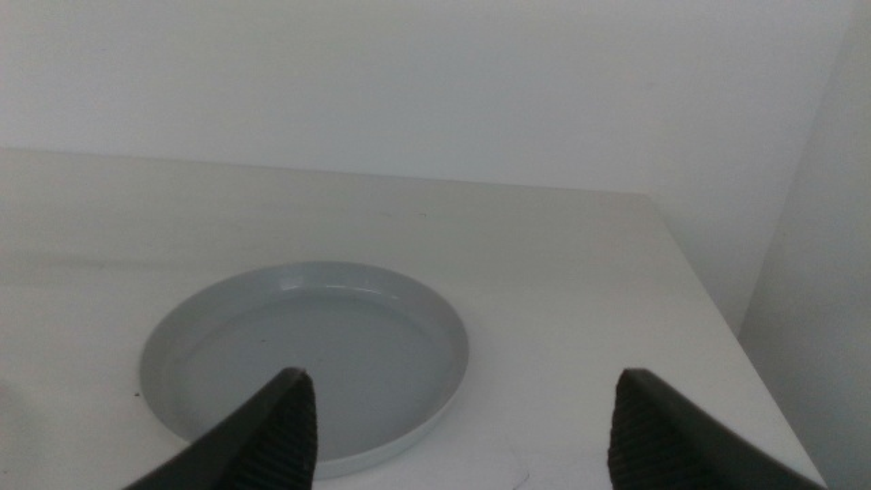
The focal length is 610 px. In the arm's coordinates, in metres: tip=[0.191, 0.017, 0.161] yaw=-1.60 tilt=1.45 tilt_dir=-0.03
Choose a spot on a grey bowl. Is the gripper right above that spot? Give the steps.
Grey bowl: at (336, 319)
Going straight down, the gripper lands: below the picture
Error right in the picture ~ -0.068 m
Error up in the picture ~ 0.260 m
Picture right, in the arm's axes = (cos(yaw), sin(yaw)) = (cos(-1.60), sin(-1.60)) = (-0.029, -1.000)
Picture up, in the arm's axes = (-sin(yaw), cos(yaw)) = (1.000, -0.029)
Move = error right * picture right + error up * picture up = -0.068 * (-0.029, -1.000) + 0.260 * (1.000, -0.029) = (0.262, 0.060) m
New position = tip + move = (0.191, 0.017) + (0.262, 0.060) = (0.453, 0.077) m
Distance to move = sqrt(0.262**2 + 0.060**2) = 0.269 m
Lined up (within 0.02 m)? 0.269 >= 0.02, so no
